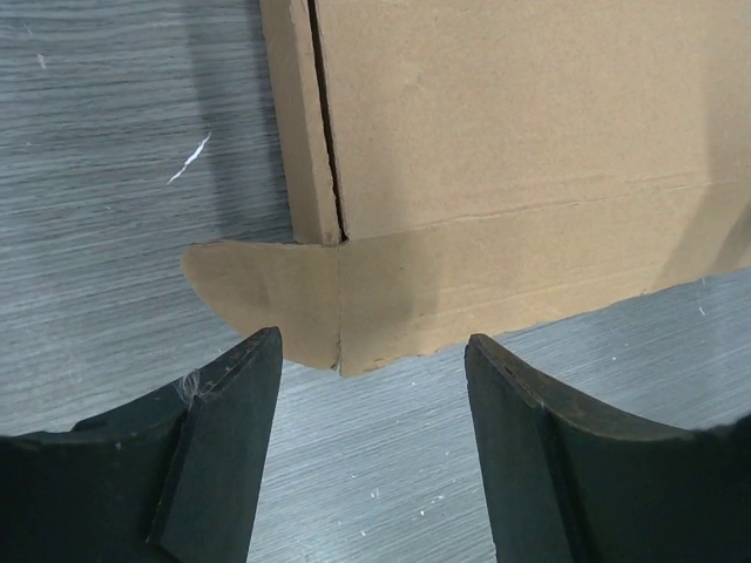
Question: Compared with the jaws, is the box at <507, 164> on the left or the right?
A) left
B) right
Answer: B) right

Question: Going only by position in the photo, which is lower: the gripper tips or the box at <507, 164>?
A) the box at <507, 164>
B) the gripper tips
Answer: B) the gripper tips

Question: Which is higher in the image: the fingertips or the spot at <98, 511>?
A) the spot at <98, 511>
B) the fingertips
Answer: B) the fingertips

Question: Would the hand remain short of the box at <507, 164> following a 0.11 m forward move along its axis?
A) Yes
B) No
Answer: B) No

